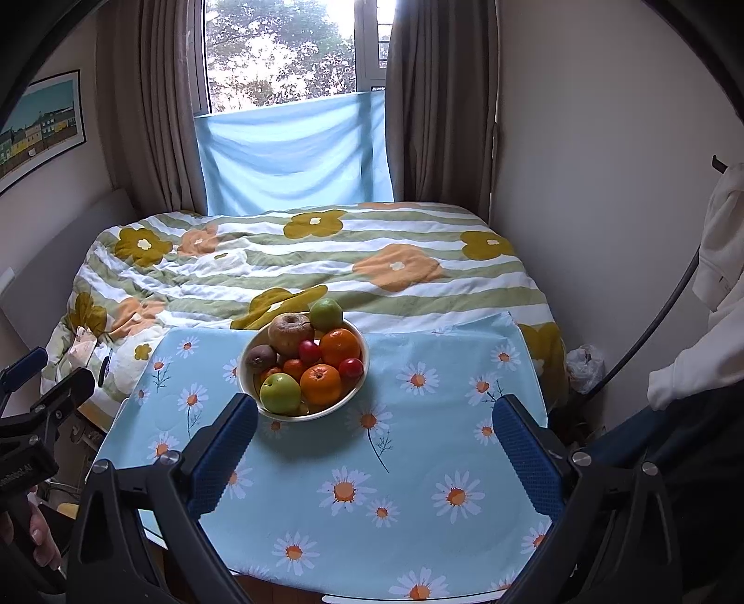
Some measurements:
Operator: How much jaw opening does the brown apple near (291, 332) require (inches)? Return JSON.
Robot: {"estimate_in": 2.7}
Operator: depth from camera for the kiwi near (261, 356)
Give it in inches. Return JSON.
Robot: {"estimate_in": 15.1}
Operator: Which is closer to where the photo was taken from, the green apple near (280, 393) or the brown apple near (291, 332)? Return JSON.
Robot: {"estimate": "green apple"}
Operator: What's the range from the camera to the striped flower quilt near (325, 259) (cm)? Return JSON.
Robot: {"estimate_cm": 99.1}
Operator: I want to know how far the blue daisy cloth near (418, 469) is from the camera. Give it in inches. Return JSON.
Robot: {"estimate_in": 12.4}
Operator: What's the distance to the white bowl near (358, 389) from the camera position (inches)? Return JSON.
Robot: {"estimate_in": 14.4}
